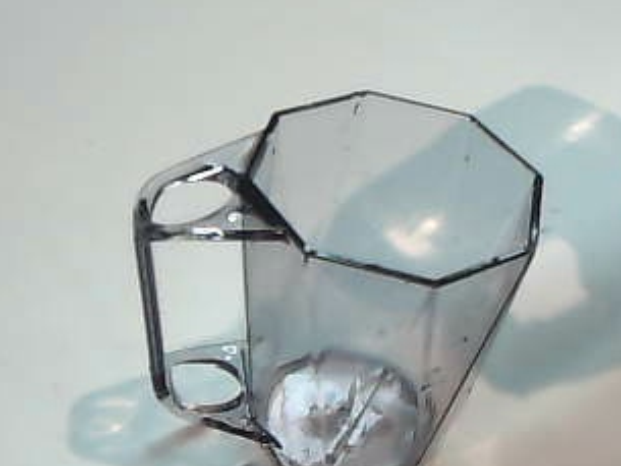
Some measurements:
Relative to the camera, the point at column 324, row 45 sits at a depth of 49.5 cm.
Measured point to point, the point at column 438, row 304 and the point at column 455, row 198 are 6.1 cm apart.
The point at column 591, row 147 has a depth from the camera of 45.2 cm.
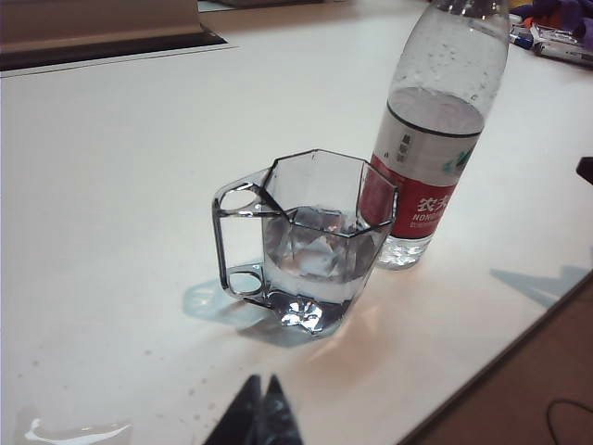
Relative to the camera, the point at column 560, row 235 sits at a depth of 40.9 cm.
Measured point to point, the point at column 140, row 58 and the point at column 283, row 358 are 48.0 cm apart.
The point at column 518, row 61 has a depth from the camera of 78.1 cm.
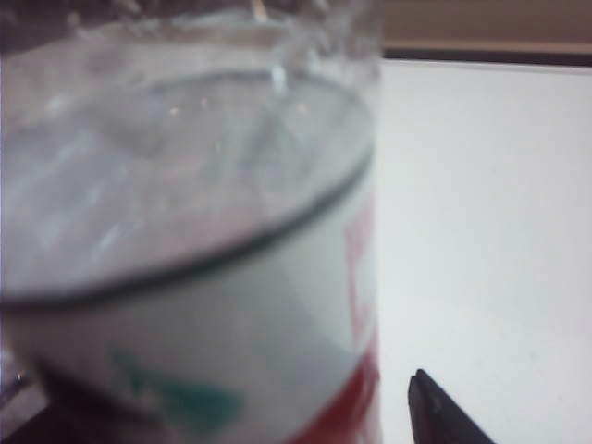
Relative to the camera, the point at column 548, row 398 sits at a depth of 15.0 cm.
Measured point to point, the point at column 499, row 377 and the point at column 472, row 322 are 2.7 cm apart.
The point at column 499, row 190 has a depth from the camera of 25.7 cm.
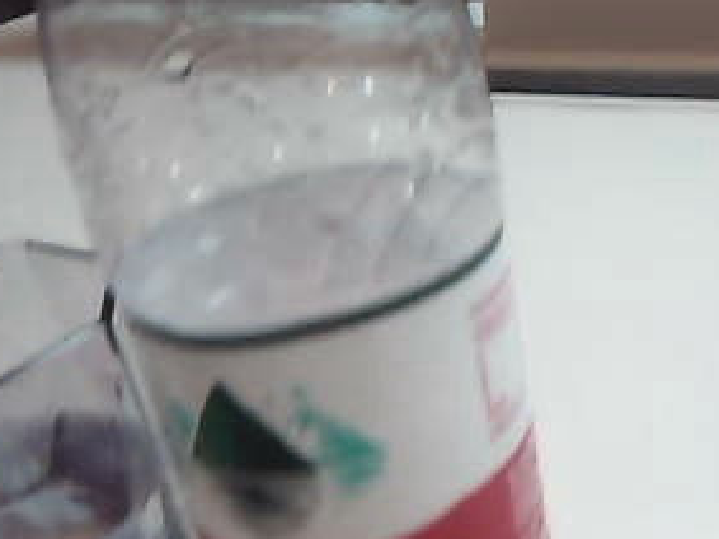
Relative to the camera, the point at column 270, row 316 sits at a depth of 16.0 cm.
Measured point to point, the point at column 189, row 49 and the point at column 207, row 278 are 3.0 cm apart.
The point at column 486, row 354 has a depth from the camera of 17.2 cm.
